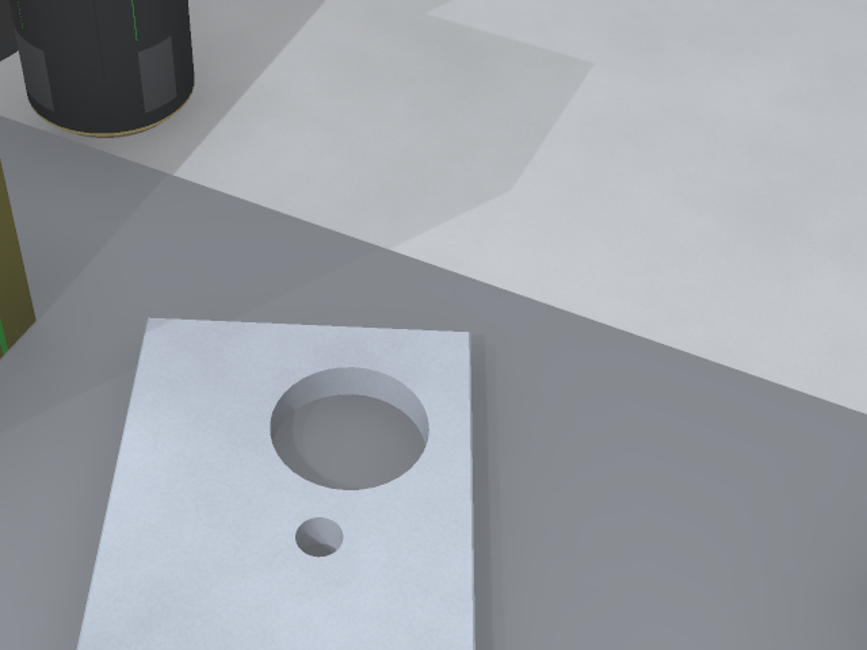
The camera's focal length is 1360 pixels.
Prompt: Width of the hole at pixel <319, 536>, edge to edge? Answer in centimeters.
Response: 1.1 cm

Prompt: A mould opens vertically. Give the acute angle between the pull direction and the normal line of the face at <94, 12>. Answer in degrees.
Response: 90°

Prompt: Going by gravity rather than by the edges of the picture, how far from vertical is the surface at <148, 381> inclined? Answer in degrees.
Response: 90°

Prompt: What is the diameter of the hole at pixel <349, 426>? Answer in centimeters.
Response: 3.8 cm

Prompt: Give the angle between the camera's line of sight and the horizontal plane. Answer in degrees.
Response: 46°

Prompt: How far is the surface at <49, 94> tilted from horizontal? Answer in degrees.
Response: 90°

